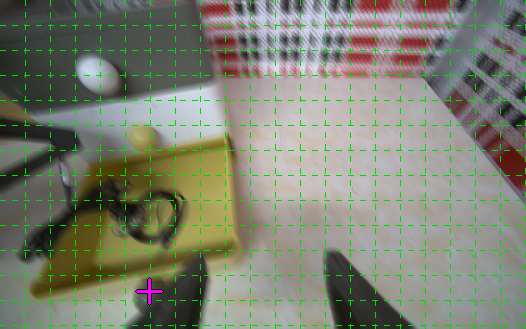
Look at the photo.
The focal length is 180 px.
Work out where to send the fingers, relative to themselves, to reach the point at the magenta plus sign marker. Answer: 118 millimetres left, 105 millimetres down and 49 millimetres forward to get there.
